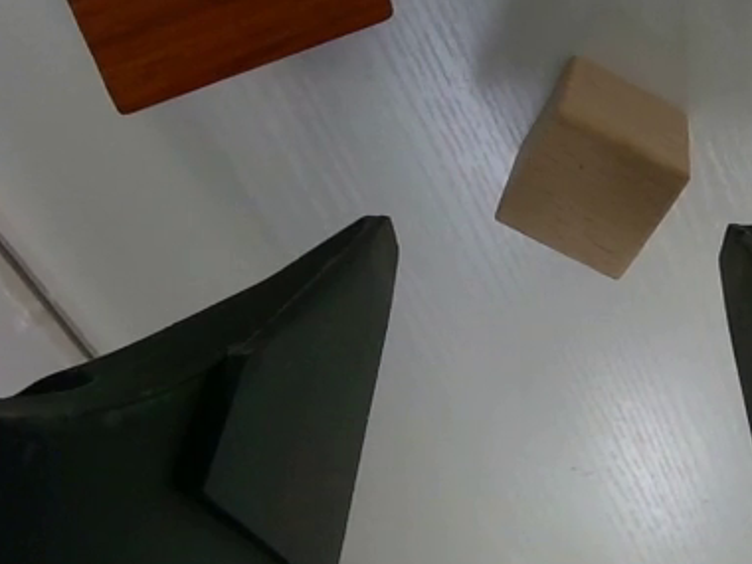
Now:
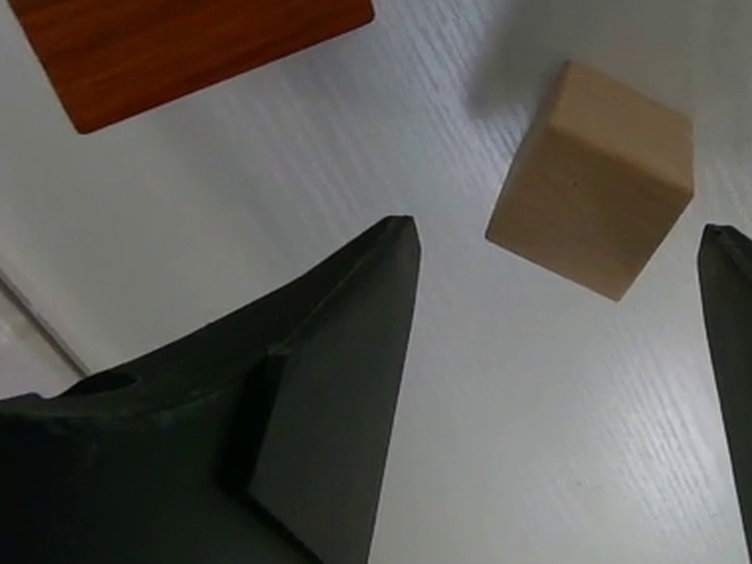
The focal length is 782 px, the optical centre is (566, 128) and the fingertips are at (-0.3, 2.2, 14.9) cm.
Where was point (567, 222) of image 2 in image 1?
[573, 202]
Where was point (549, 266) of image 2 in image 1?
[553, 245]
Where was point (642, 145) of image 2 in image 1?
[642, 133]
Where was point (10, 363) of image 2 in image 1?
[27, 347]
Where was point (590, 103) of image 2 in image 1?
[595, 95]
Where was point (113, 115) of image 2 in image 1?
[153, 97]
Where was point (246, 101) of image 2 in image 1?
[267, 92]
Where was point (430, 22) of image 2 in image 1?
[444, 19]
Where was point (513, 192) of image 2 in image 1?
[523, 175]
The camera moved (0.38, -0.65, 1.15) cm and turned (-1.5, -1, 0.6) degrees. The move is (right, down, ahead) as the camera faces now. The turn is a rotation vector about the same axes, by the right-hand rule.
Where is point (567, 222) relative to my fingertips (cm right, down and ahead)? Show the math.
Match in image 1: (573, 202)
Lens distortion: small
With the camera's turn undone = (573, 202) rotated by (1.5, 1, -0.6) degrees = (587, 181)
Shift in y = 181 - 222 = -41 px
Pixels from centre = 181 - 128 = 53 px
Depth = (focal length * move down - pixels from centre * move ahead) / shift = (782 * (-0.65) - 53 * 1.15) / (-41) = (-508.3 - 60.95) / (-41) = -569.25 / (-41) = 13.9 cm
Right of the camera = (x - centre x) * depth / focal length = (567 - 566) * 13.9 / 782 = 0.0 cm
Down from the camera = (y - centre y) * depth / focal length = (222 - 128) * 13.9 / 782 = 1.7 cm
From the fingertips = (right, down, depth) - fingertips = (0.0, 1.7, 13.9) - (-0.3, 2.2, 14.9) = (0.3, -0.5, -1.0) cm
Between the fingers? maybe
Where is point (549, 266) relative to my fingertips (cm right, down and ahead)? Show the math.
Match in image 1: (553, 245)
Lens distortion: small
With the camera's turn undone = (553, 245) rotated by (1.5, 1, -0.6) degrees = (568, 224)
Shift in y = 224 - 266 = -42 px
Pixels from centre = 224 - 128 = 96 px
Depth = (focal length * move down - pixels from centre * move ahead) / shift = (782 * (-0.65) - 96 * 1.15) / (-42) = (-508.3 - 110.4) / (-42) = -618.7 / (-42) = 14.7 cm
Right of the camera = (x - centre x) * depth / focal length = (549 - 566) * 14.7 / 782 = -0.3 cm
Down from the camera = (y - centre y) * depth / focal length = (266 - 128) * 14.7 / 782 = 2.6 cm
From the fingertips = (right, down, depth) - fingertips = (-0.3, 2.6, 14.7) - (-0.3, 2.2, 14.9) = (0.0, 0.4, -0.2) cm
Between the fingers? yes
